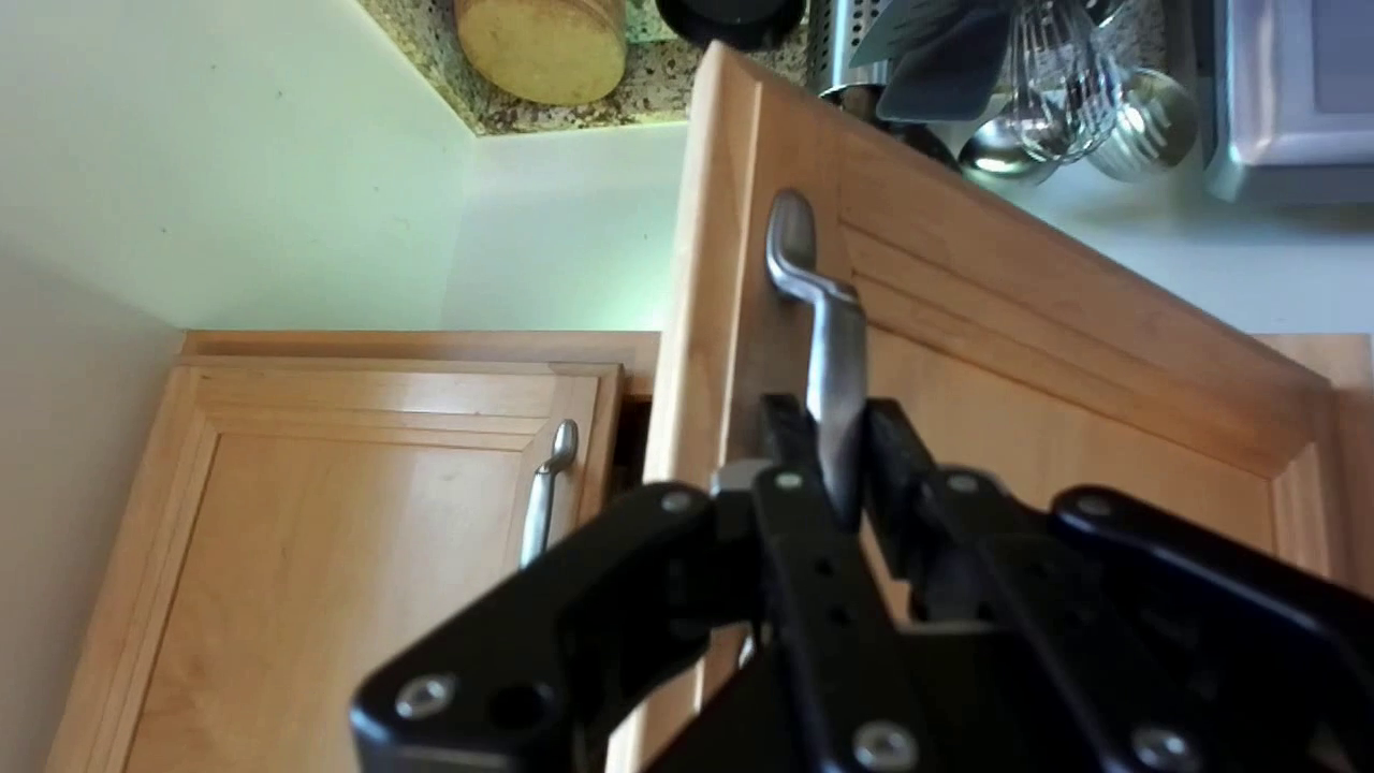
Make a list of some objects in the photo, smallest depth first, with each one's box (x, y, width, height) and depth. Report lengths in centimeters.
1. gray plastic appliance: [1207, 0, 167, 204]; 58.3 cm
2. metal slotted spoon: [1087, 69, 112, 114]; 61.6 cm
3. metal whisk: [1007, 0, 115, 163]; 63.0 cm
4. metal ladle: [959, 92, 109, 98]; 66.8 cm
5. wooden round container: [455, 0, 171, 105]; 85.8 cm

